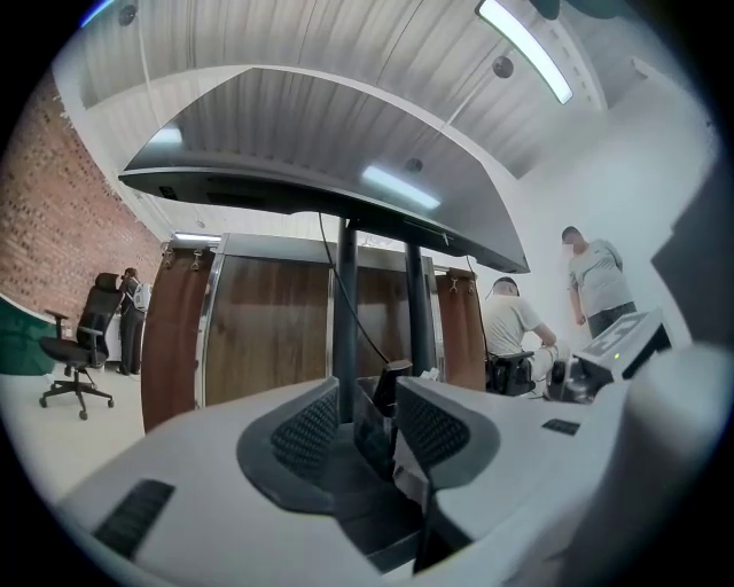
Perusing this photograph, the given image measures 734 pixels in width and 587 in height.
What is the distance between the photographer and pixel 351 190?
1.105ft

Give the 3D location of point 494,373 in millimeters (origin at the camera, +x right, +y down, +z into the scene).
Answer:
(823, 535, 891)

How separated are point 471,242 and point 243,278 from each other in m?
0.731

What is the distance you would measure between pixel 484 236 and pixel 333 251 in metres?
0.537

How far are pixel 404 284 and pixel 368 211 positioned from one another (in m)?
0.344

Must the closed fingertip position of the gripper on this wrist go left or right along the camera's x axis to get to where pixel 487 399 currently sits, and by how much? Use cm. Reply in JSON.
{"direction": "right", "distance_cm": 4.2}

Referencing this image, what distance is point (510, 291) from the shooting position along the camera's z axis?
4.136ft

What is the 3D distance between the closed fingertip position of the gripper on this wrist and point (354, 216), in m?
0.343

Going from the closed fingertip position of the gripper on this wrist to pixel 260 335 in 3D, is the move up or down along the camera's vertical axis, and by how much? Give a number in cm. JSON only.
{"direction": "down", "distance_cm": 8.2}

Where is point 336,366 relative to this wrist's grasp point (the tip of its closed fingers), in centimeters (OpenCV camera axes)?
(-6.9, 10.8, 23.2)

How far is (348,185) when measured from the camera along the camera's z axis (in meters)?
0.339

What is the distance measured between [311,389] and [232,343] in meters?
0.514

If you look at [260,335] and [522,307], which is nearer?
[260,335]

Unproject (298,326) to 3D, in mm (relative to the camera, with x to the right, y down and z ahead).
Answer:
(-203, 111, 497)

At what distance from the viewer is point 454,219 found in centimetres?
46.9

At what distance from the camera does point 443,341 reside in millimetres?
621

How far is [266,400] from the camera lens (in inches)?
2.38

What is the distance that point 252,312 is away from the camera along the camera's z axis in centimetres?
46.8

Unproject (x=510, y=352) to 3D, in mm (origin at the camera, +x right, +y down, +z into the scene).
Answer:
(996, 434, 944)

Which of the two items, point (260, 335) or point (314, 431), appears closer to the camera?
point (314, 431)

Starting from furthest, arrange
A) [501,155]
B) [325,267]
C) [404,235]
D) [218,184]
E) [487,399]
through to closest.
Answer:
[501,155] → [325,267] → [404,235] → [218,184] → [487,399]

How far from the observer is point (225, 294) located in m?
0.456

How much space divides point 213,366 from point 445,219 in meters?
0.799

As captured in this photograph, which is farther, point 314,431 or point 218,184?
point 218,184

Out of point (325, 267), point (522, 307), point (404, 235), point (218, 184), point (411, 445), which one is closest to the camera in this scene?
point (411, 445)

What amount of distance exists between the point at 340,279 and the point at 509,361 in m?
1.142

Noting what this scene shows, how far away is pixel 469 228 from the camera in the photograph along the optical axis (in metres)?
0.492
